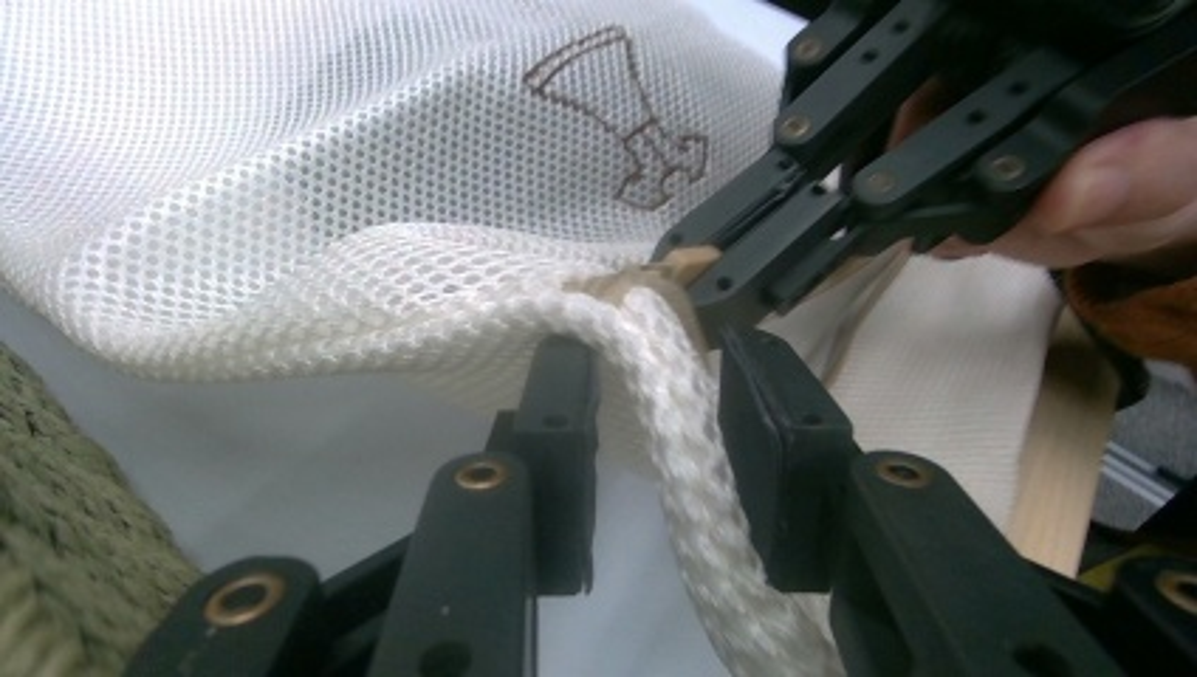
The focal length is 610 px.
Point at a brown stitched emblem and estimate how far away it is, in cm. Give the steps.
Position in the image: (597, 60)
Endpoints: (567, 47), (668, 179)
Size in pixels = sqrt((668 - 567)**2 + (179 - 47)**2) = 166 px
Actual size ~ 6.4 cm
Depth = focal length * actual size / size in pixels = 610 * 6.4 / 166 = 23.5 cm
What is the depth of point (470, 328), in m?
0.098
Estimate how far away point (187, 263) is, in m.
0.170
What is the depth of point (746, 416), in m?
0.084
